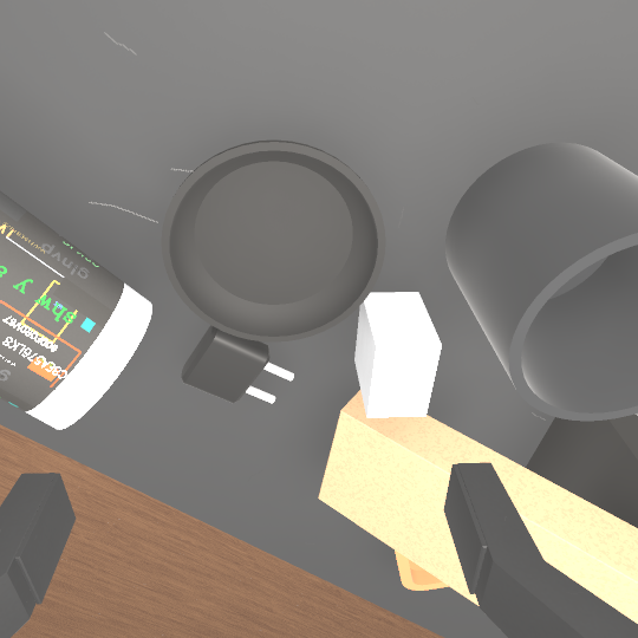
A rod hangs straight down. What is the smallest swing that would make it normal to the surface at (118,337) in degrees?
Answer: 61
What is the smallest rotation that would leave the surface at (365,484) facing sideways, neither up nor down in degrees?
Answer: 53
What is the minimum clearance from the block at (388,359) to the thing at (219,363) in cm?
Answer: 3.3
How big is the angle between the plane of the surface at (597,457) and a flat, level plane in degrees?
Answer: 90
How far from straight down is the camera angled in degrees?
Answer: 36
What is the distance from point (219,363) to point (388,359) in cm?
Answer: 8.5
